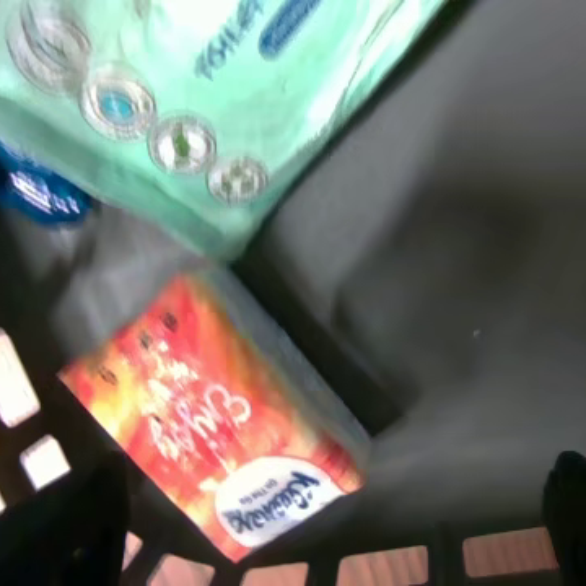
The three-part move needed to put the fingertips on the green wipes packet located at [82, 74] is six centimetres to the left, six centimetres up and six centimetres forward.
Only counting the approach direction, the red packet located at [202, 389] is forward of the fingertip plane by five centimetres.
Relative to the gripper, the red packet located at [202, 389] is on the left.
